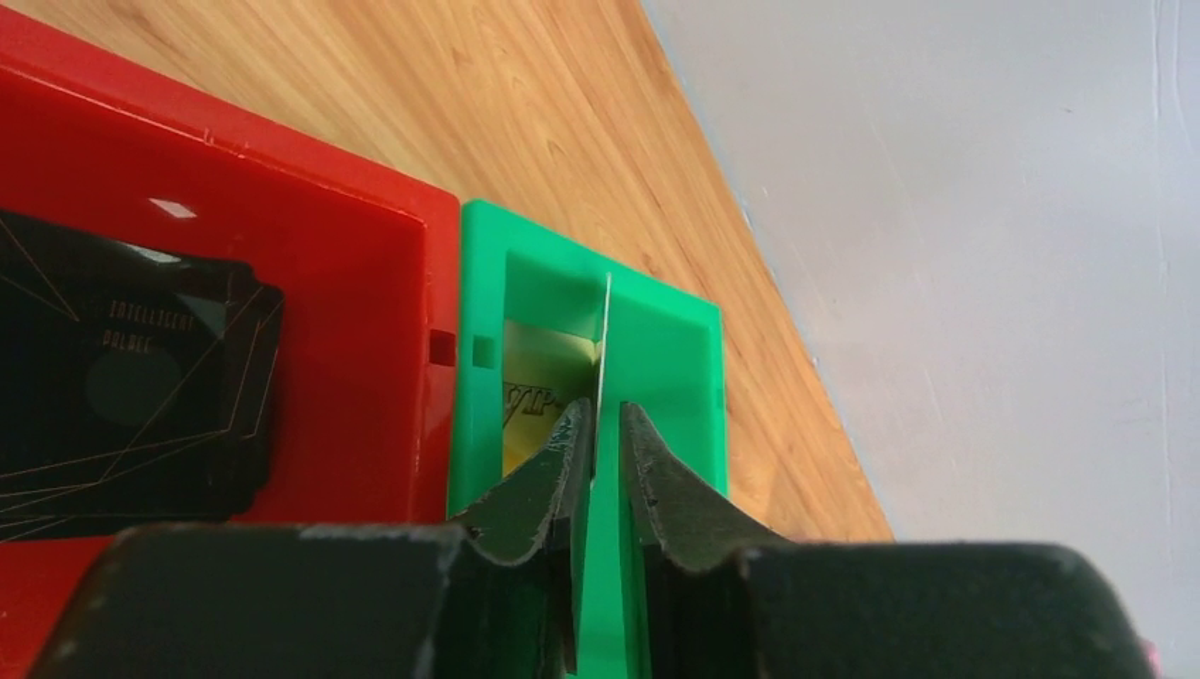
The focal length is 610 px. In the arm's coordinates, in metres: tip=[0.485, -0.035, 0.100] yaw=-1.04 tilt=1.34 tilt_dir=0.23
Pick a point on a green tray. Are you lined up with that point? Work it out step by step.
Green tray: pixel (535, 276)
Spot straight below the gripper: (389, 444)
Gap right in the picture ≈ -0.012 m, after correcting for the viewing angle (in raw pixels, the point is right of the landing spot)
Gap up in the picture ≈ 0.036 m
Picture right, in the arm's axes = (cos(yaw), sin(yaw)) = (cos(-1.04), sin(-1.04)) = (0.506, -0.862)
Picture up, in the arm's axes = (-sin(yaw), cos(yaw)) = (0.862, 0.506)
Move = gap right * picture right + gap up * picture up = -0.012 * (0.506, -0.862) + 0.036 * (0.862, 0.506) = (0.025, 0.029) m
New position = tip + move = (0.485, -0.035) + (0.025, 0.029) = (0.510, -0.006) m
Length of the move = sqrt(0.025^2 + 0.029^2) = 0.038 m
Lined up (within 0.02 m)? 0.038 >= 0.02, so no
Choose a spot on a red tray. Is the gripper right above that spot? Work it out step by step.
Red tray: pixel (126, 147)
Spot straight below the gripper: (389, 444)
Gap right in the picture ≈ -0.099 m
Gap up in the picture ≈ 0.029 m
Picture right, in the arm's axes = (cos(yaw), sin(yaw)) = (cos(-1.04), sin(-1.04)) = (0.506, -0.862)
Picture up, in the arm's axes = (-sin(yaw), cos(yaw)) = (0.862, 0.506)
Move = gap right * picture right + gap up * picture up = -0.099 * (0.506, -0.862) + 0.029 * (0.862, 0.506) = (-0.025, 0.100) m
New position = tip + move = (0.485, -0.035) + (-0.025, 0.100) = (0.460, 0.065) m
Length of the move = sqrt((-0.025)^2 + 0.100^2) = 0.103 m
Lined up (within 0.02 m)? 0.103 >= 0.02, so no
